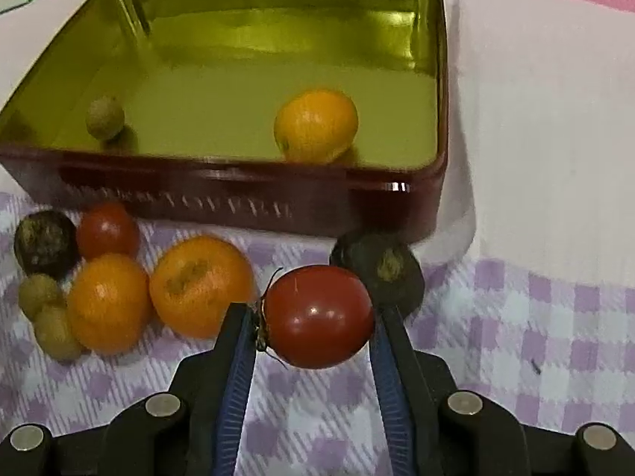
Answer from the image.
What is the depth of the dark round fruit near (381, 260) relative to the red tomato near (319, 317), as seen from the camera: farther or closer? farther
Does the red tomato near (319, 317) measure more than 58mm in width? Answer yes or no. no
